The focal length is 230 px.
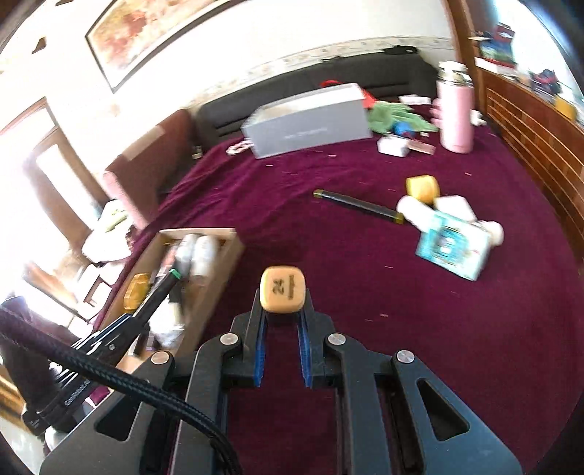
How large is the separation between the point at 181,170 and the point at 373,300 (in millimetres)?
1553

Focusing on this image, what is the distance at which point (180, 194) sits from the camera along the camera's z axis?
1.831 feet

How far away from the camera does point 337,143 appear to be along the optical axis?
0.451 m

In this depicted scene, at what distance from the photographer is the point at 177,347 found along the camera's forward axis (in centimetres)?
21.1

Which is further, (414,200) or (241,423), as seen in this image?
(414,200)

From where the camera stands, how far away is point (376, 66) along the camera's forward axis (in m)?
0.974

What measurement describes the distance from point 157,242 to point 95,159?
306.7cm

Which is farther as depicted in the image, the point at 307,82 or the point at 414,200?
the point at 307,82

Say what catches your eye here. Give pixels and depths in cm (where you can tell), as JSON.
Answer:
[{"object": "grey box", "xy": [310, 121], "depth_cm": 42.6}, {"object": "pink flask", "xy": [456, 113]}, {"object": "teal carton", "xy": [453, 249], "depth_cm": 18.2}, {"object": "yellow block", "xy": [423, 188], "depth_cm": 24.4}, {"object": "maroon cloth", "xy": [402, 329], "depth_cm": 18.1}]

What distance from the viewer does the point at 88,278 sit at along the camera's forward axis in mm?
1139

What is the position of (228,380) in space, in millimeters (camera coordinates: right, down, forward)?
(-17, 46, 62)

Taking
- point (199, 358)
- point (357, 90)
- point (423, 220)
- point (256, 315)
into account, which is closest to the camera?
point (199, 358)

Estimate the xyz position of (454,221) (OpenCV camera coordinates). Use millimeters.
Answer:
(185, -19, 186)

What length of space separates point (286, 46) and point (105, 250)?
2.308 metres

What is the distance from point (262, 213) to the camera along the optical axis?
378 millimetres

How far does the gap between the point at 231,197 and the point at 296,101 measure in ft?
1.134

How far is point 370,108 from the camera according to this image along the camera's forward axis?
0.500 meters

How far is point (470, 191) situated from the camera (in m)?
0.245
